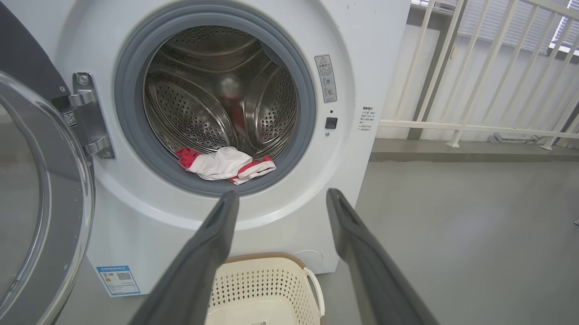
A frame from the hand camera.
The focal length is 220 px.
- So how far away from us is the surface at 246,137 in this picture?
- 0.712 m
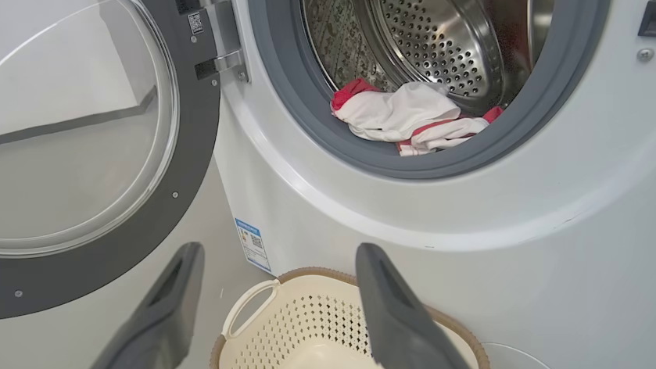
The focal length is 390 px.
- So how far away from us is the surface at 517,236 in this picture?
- 0.344 m
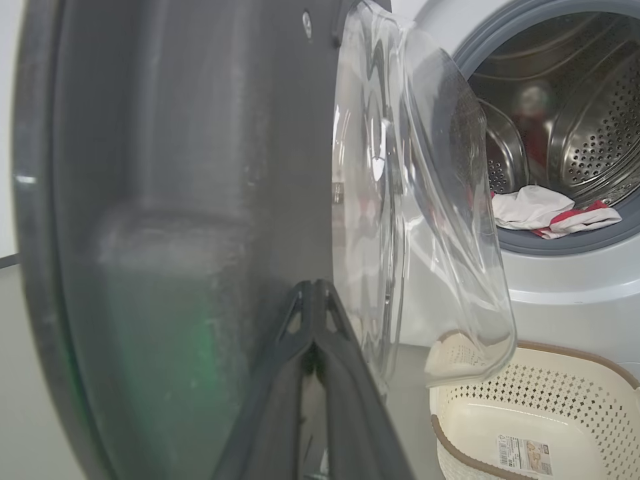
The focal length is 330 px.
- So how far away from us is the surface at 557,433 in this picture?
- 0.494 m
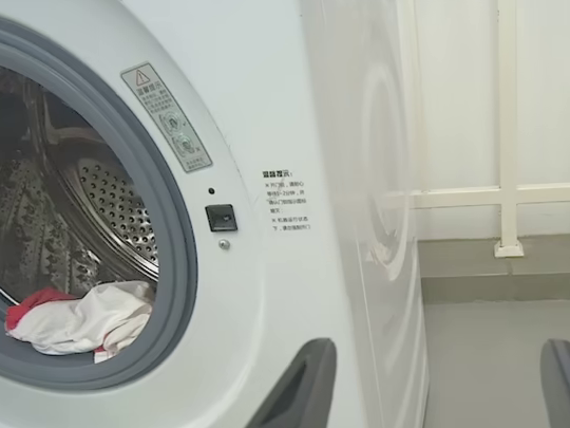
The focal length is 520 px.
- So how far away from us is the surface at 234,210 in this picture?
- 0.405 m
